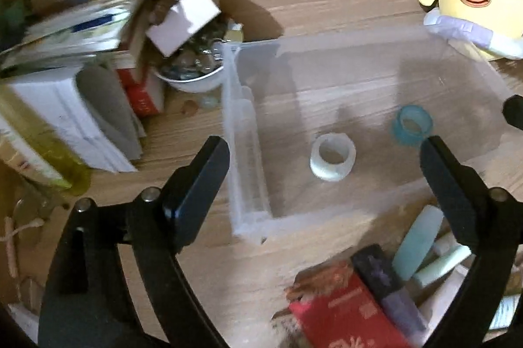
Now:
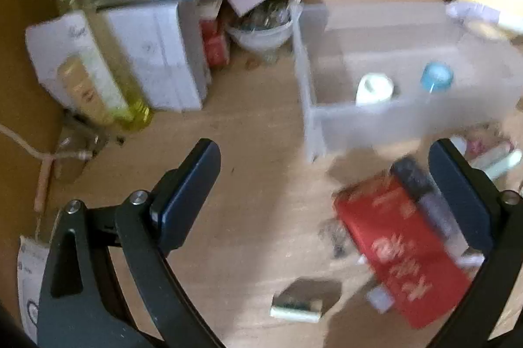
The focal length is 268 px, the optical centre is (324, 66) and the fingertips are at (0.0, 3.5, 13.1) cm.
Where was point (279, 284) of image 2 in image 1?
out of view
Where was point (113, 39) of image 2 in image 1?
[27, 110]
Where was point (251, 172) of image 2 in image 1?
[196, 253]
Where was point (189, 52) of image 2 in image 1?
[104, 120]
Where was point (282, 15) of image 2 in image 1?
[216, 53]
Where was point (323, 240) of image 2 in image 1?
[278, 335]
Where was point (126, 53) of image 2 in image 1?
[45, 121]
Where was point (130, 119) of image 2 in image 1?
[68, 186]
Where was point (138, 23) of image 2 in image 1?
[45, 94]
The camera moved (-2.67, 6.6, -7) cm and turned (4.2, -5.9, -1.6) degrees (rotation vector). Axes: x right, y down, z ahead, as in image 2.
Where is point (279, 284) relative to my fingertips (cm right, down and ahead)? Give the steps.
Same point in image 1: out of view, so can't triangulate
Depth by eye ≈ 15.3 cm
Right of the camera ≈ -3.4 cm
Down from the camera ≈ 16.8 cm
Offset = (right, down, depth) - fingertips = (-3.4, 16.8, 15.3) - (0.0, 3.5, 13.1) = (-3.4, 13.3, 2.2) cm
Between the fingers? no
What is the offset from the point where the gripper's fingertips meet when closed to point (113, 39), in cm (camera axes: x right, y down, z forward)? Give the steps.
Same point in image 1: (27, 110)
Lens distortion: too large to triangulate
Depth by eye ≈ 20.7 cm
Right of the camera ≈ -21.2 cm
Down from the camera ≈ -2.8 cm
Offset = (right, down, depth) - fingertips = (-21.2, -2.8, 20.7) - (0.0, 3.5, 13.1) = (-21.2, -6.3, 7.6) cm
Between the fingers? no
